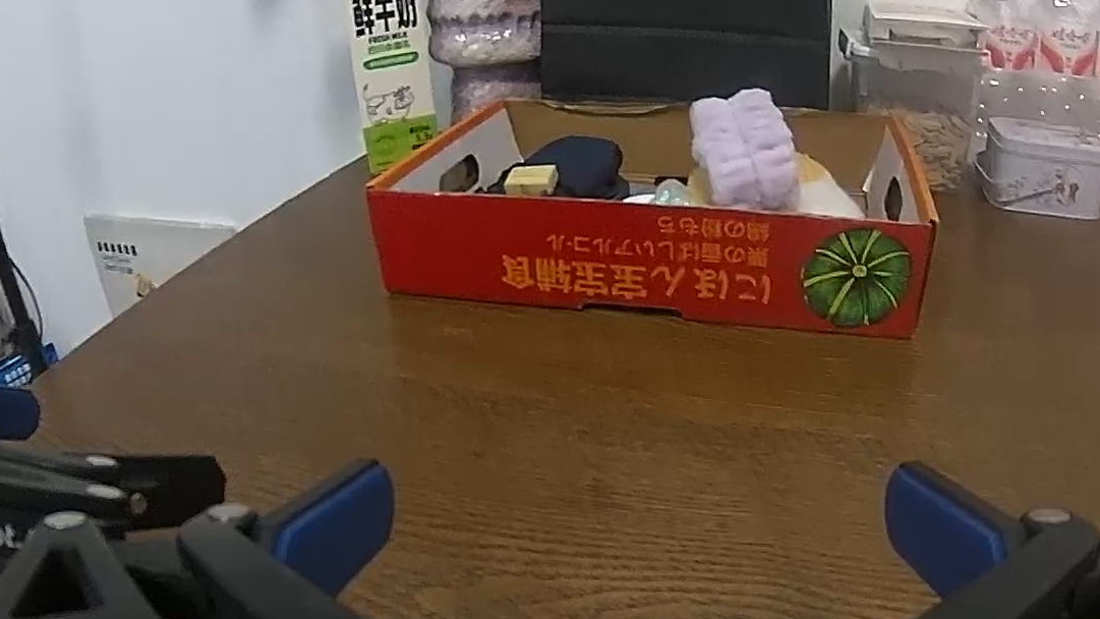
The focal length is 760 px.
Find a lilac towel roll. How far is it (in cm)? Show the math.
Pixel: (743, 145)
Edges: (693, 154), (795, 147)
Apparent size = √((795 − 693)² + (154 − 147)²) = 102 px
Actual size ≈ 6.2 cm
Distance = focal length × actual size ÷ apparent size = 760 × 6.2 ÷ 102 = 46.2 cm
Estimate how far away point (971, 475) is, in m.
0.303
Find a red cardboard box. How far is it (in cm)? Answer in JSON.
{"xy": [455, 240], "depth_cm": 43.1}
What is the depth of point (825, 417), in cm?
34.5
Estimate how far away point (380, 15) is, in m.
0.620
